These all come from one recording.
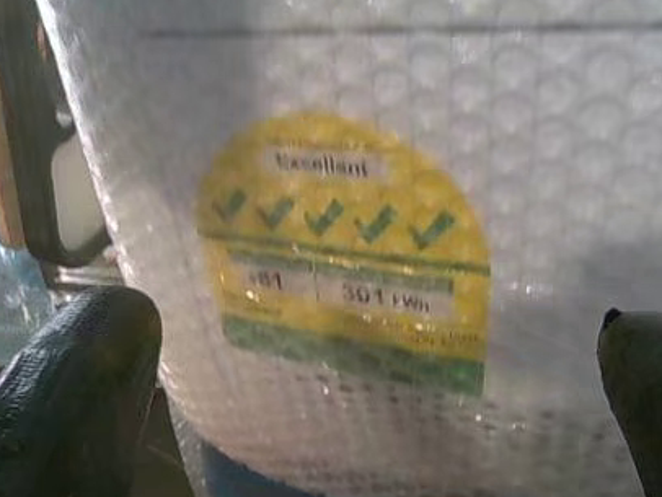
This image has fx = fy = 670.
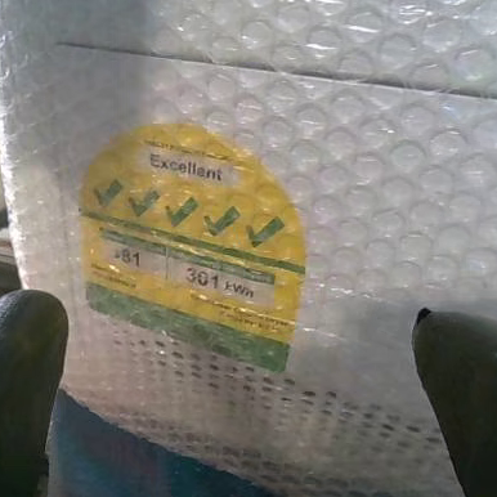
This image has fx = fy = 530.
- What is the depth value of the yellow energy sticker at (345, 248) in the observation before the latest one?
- 16.5 centimetres
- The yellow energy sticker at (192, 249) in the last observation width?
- 8.3 centimetres
